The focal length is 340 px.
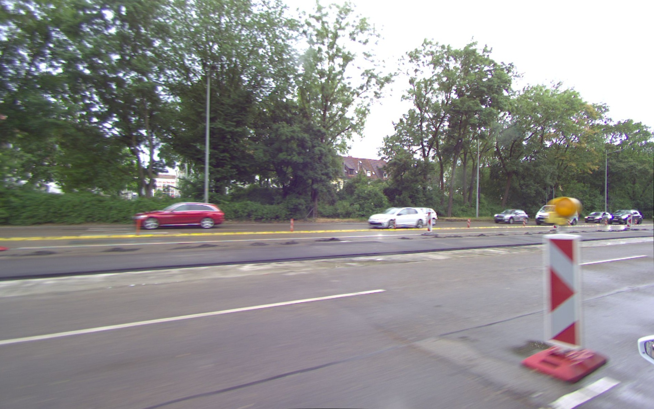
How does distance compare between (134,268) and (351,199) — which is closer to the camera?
(134,268)

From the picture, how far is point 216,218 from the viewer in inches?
772

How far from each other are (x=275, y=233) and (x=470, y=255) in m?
8.77

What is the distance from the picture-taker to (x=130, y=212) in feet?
65.4

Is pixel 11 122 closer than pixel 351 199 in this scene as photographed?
Yes

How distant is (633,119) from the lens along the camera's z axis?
53.1 meters

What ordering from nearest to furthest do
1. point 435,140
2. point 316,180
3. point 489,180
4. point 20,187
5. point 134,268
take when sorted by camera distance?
point 134,268
point 20,187
point 316,180
point 435,140
point 489,180

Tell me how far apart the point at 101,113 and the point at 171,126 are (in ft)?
18.5

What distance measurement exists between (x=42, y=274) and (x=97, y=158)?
18.3 meters

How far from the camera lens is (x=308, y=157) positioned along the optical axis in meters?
24.7

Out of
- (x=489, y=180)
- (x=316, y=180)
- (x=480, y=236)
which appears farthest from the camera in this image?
(x=489, y=180)

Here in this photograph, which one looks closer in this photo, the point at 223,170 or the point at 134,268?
the point at 134,268

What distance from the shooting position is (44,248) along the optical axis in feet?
30.1

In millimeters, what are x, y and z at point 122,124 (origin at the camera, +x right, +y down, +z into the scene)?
(-12607, -4840, 20414)

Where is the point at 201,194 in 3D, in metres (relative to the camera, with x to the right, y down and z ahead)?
(-9.28, -0.84, 24.25)

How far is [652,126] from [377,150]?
52262mm

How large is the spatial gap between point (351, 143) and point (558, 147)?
108 feet

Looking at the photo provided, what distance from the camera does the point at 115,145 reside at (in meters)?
21.4

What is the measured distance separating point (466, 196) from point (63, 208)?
4087 centimetres

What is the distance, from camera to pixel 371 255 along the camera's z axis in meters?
10.3

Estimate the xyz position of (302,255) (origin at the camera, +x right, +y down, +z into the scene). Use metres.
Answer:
(-0.77, 1.36, 9.75)

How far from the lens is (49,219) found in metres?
18.3

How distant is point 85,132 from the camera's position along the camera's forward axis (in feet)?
68.3
